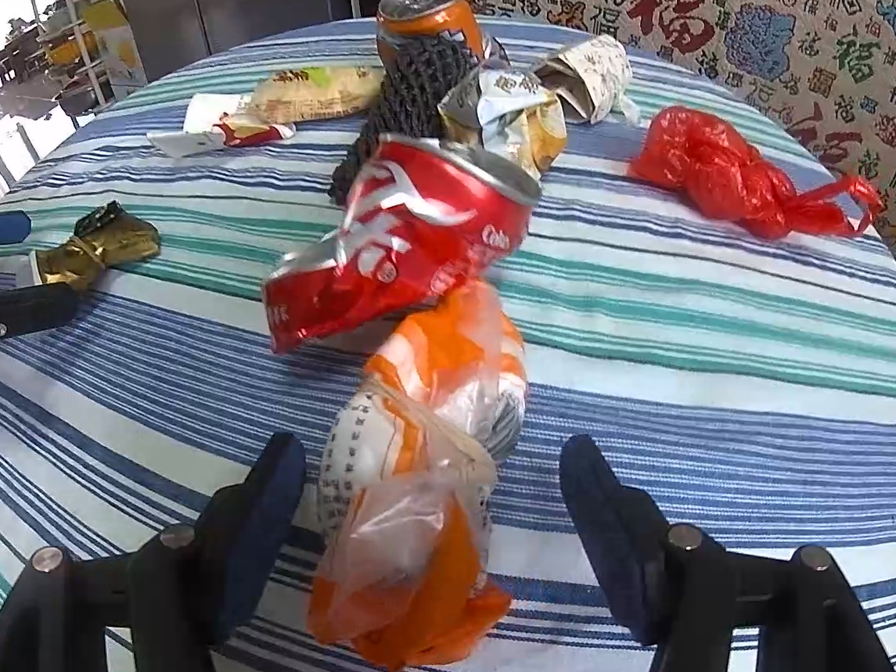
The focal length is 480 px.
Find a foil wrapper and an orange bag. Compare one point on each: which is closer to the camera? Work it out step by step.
Foil wrapper: at (118, 241), depth ≈ 18.7 cm
Orange bag: at (401, 587), depth ≈ 8.1 cm
Depths: 8.1 < 18.7
Answer: orange bag
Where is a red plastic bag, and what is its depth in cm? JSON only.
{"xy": [692, 152], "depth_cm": 20.9}
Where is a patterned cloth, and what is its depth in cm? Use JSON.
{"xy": [744, 379], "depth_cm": 15.6}
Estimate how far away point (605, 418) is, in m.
0.153
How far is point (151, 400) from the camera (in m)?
0.164
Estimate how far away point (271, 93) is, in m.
0.249
